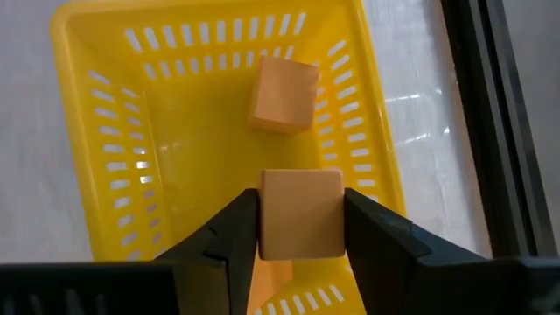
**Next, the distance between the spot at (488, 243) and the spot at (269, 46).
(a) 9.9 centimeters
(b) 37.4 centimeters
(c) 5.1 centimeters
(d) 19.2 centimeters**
d

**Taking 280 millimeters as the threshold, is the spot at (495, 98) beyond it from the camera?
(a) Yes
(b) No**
b

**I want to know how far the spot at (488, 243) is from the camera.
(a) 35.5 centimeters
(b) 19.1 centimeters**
b

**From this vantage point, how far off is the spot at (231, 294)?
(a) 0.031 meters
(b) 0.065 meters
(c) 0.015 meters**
b

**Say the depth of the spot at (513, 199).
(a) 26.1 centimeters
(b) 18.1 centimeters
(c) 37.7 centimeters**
b

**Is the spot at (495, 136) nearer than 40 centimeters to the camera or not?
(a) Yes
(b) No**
a

